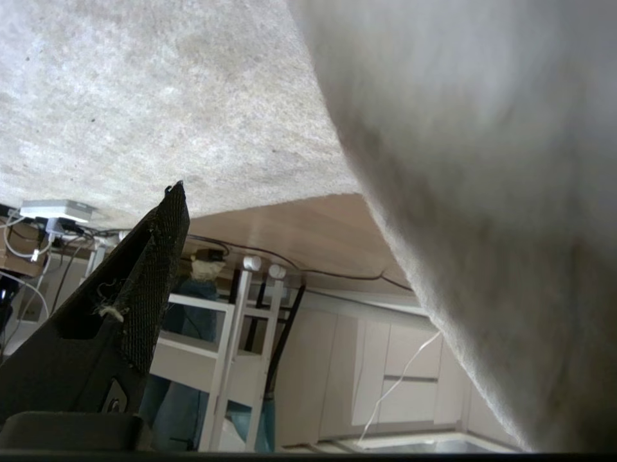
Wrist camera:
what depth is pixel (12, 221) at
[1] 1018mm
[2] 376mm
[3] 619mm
[1]
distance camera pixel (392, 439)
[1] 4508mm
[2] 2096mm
[2]
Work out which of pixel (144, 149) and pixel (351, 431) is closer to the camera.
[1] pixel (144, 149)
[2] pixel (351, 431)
[1]
